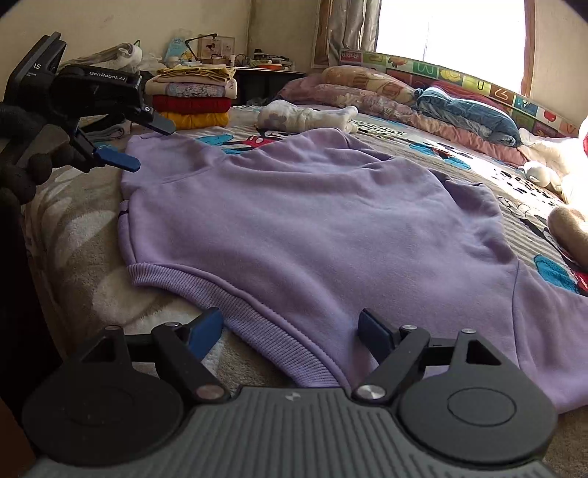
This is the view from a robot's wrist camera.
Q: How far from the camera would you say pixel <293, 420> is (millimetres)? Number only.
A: 48
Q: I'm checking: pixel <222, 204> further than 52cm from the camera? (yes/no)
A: No.
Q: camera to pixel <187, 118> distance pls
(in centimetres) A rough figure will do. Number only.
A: 57
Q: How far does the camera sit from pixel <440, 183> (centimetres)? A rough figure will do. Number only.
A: 35
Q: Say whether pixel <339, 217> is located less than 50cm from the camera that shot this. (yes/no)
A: Yes.
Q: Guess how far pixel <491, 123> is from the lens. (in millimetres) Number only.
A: 928
